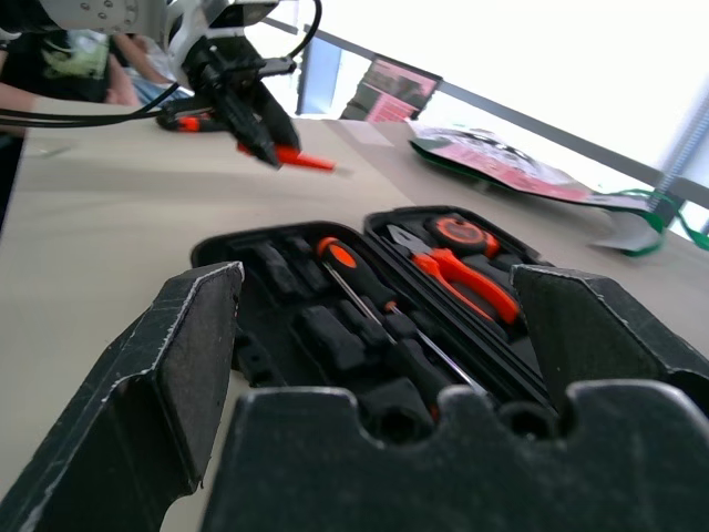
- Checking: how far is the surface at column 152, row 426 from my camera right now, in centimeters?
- 6.0 centimeters
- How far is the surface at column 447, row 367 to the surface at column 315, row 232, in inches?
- 6.1 inches
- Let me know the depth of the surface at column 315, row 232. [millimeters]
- 359 millimeters
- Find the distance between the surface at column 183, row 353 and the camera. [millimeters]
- 64 millimeters
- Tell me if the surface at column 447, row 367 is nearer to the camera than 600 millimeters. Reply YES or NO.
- YES
